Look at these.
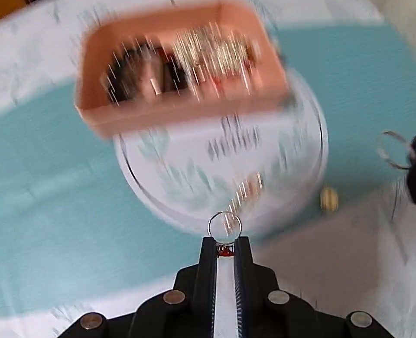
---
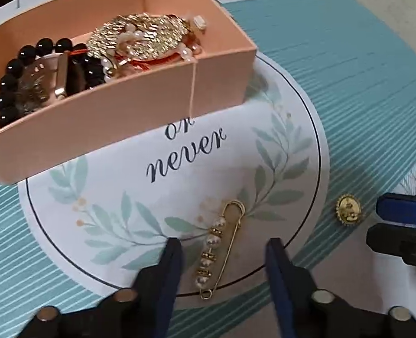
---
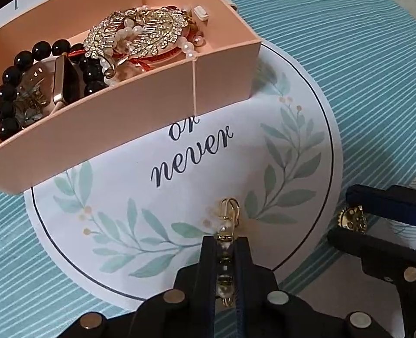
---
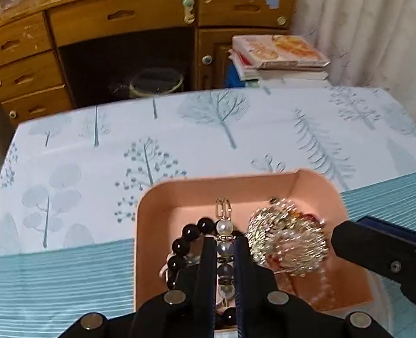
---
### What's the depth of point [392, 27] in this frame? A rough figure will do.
0.46 metres

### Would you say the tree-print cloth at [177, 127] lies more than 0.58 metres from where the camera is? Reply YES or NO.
NO

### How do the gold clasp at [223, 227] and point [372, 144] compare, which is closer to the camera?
the gold clasp at [223, 227]

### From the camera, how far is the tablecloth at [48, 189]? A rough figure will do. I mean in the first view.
0.23 metres

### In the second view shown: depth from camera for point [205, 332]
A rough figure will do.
0.11 metres

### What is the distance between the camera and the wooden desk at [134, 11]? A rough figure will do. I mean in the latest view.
0.73 metres

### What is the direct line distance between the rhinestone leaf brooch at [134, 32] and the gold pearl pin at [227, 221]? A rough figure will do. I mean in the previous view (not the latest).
0.14 metres

